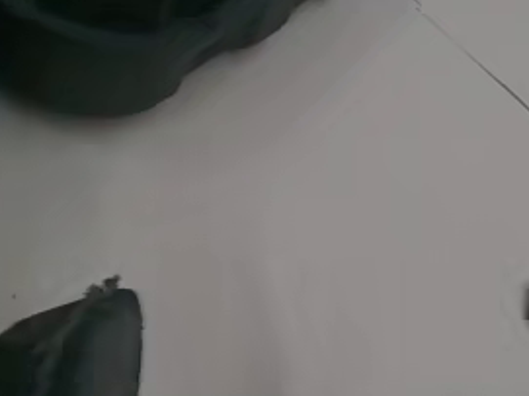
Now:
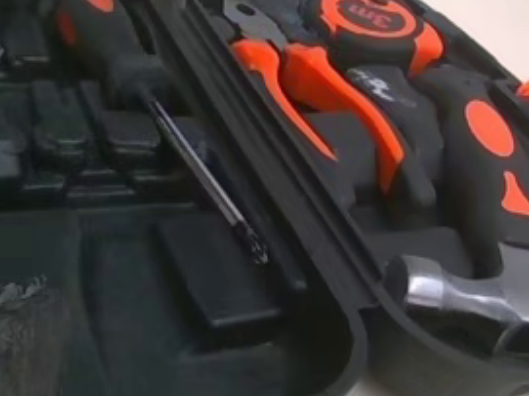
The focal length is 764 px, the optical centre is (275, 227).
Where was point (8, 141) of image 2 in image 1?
out of view
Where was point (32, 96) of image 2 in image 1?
out of view
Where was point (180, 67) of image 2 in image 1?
out of view
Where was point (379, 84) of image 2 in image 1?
out of view
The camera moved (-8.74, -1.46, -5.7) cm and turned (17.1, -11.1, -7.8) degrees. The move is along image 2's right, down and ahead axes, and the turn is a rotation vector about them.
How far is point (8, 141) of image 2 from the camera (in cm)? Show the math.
In image 1: out of view, so can't triangulate
Depth by eye ≈ 22.4 cm
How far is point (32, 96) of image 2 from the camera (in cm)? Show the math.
In image 1: out of view, so can't triangulate
Depth by eye ≈ 24.9 cm
